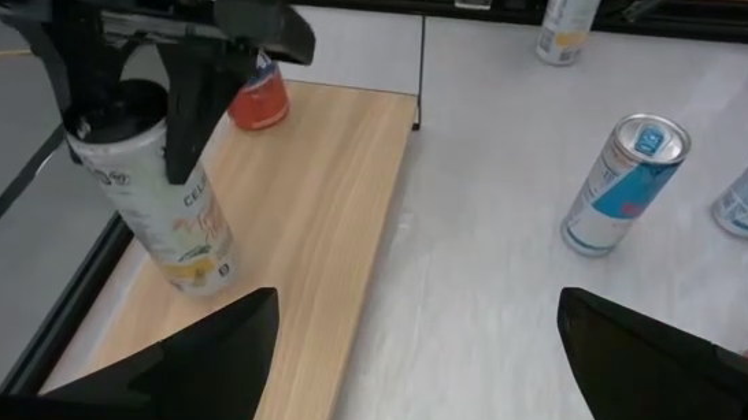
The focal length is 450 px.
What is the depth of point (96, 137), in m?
0.226
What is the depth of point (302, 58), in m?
0.239
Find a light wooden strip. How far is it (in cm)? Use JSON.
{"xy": [304, 174], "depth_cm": 43.0}
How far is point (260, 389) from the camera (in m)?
0.095
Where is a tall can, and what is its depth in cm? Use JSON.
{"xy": [645, 151], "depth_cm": 31.5}
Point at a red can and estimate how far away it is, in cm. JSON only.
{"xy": [258, 107], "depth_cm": 43.4}
